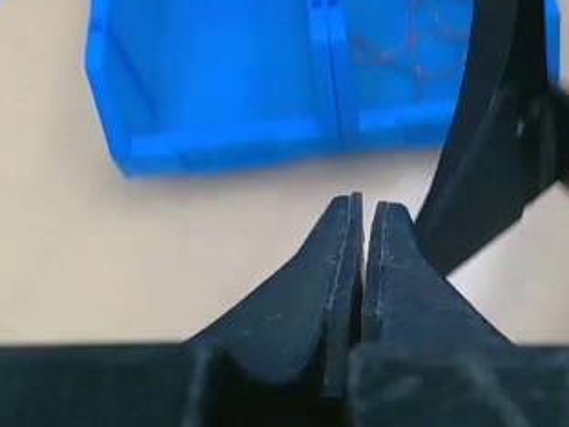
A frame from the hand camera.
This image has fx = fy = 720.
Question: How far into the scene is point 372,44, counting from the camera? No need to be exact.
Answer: about 57 centimeters

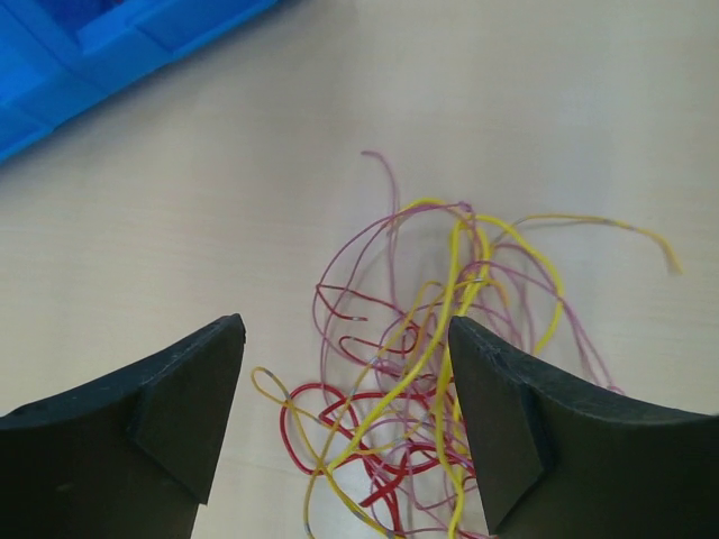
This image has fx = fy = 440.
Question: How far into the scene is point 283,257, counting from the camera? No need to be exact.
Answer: about 25 centimeters

